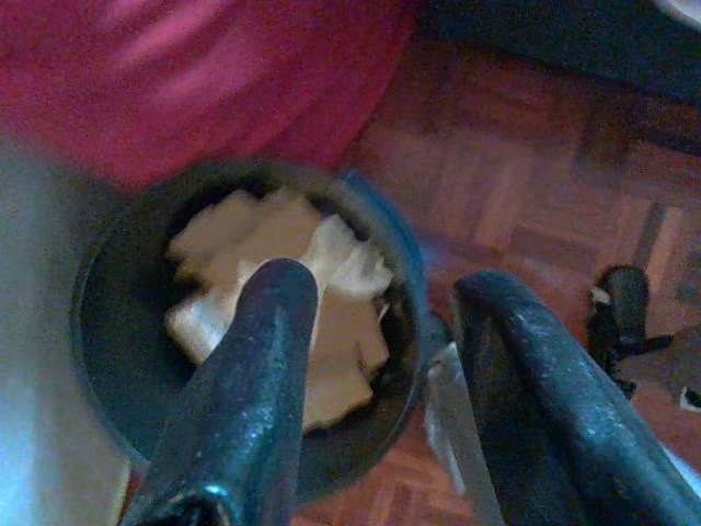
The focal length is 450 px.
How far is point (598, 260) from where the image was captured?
0.65 meters

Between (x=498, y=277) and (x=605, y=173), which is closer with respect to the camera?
(x=498, y=277)

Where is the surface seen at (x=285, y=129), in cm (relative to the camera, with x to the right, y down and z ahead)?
(-6.8, -12.8, 41.8)

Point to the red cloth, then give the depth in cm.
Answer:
(219, 76), 28.8 cm

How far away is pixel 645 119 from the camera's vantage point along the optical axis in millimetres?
632

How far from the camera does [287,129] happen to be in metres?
0.42

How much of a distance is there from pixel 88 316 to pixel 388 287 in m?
0.29

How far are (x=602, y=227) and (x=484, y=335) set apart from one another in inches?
26.06

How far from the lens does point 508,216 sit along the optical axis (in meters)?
0.65

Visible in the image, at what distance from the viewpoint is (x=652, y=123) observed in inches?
24.92

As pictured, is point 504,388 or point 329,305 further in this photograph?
point 329,305

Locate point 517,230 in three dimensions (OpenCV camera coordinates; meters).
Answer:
(0.236, -0.050, 0.650)

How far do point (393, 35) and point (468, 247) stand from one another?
303 millimetres

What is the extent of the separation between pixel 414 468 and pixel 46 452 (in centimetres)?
49.9

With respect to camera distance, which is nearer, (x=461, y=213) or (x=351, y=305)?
(x=351, y=305)

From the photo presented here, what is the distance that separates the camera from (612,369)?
597 mm

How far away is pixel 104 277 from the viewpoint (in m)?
0.40

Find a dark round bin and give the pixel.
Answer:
(108, 328)

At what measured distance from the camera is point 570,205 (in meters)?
0.65
